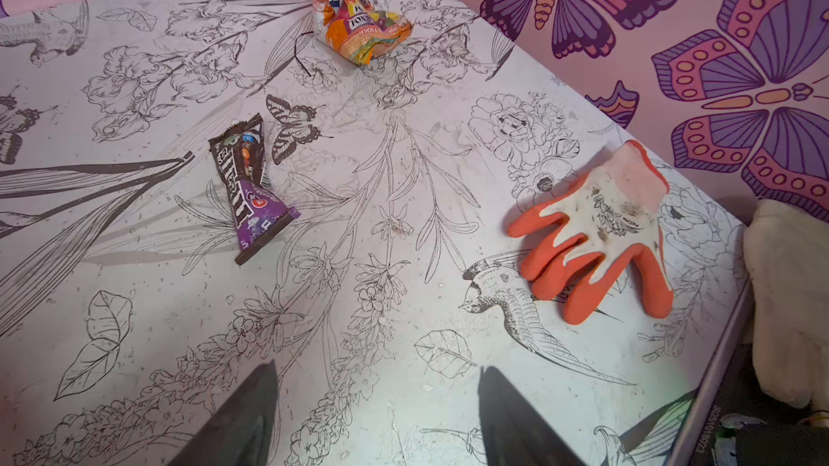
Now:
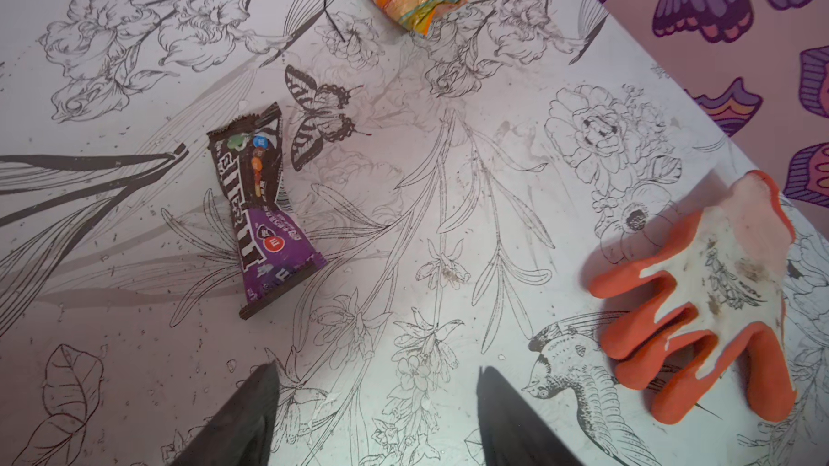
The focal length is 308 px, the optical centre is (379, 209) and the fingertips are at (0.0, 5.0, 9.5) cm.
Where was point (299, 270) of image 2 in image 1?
[278, 220]
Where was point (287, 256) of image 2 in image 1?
[270, 210]
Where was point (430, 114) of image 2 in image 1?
[378, 120]
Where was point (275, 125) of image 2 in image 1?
[258, 128]
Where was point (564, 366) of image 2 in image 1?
[492, 289]
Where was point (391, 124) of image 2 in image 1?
[348, 129]
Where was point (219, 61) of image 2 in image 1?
[216, 95]
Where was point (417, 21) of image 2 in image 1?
[361, 56]
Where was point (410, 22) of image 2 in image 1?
[357, 57]
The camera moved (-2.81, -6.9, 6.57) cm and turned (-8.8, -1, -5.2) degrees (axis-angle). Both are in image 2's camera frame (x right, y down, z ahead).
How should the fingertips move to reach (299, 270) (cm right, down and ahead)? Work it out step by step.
In image 1: (278, 220)
Lens distortion: small
With the camera's turn undone = (278, 220) rotated by (8.8, 1, 5.2) degrees = (285, 164)
Disparity in y = 164 - 270 = -106 px
Pixels from centre = 164 - 209 = -45 px
Depth = (focal length × move down - pixels from centre × move ahead) / disparity = (308 × (-6.9) - (-45) × 6.57) / (-106) = (-2125.2 - (-295.65)) / (-106) = -1829.55 / (-106) = 17.3 cm
Right of the camera ≈ -4.5 cm
Down from the camera ≈ 3.2 cm
From the fingertips = (right, down, depth) - fingertips = (-4.5, 3.2, 17.3) - (0.0, 5.0, 9.5) = (-4.5, -1.8, 7.8) cm
If I closed now, would that point be between the fingertips? no
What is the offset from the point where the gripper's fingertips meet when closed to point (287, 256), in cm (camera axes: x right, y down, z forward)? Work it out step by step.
In image 1: (270, 210)
Lens distortion: small
With the camera's turn undone = (270, 210) rotated by (8.8, 1, 5.2) degrees = (277, 153)
Disparity in y = 153 - 256 = -103 px
Pixels from centre = 153 - 209 = -56 px
Depth = (focal length × move down - pixels from centre × move ahead) / disparity = (308 × (-6.9) - (-56) × 6.57) / (-103) = (-2125.2 - (-367.92)) / (-103) = -1757.28 / (-103) = 17.1 cm
Right of the camera ≈ -5.0 cm
Down from the camera ≈ 2.5 cm
From the fingertips = (right, down, depth) - fingertips = (-5.0, 2.5, 17.1) - (0.0, 5.0, 9.5) = (-5.0, -2.5, 7.6) cm
If I closed now, would that point be between the fingertips? no
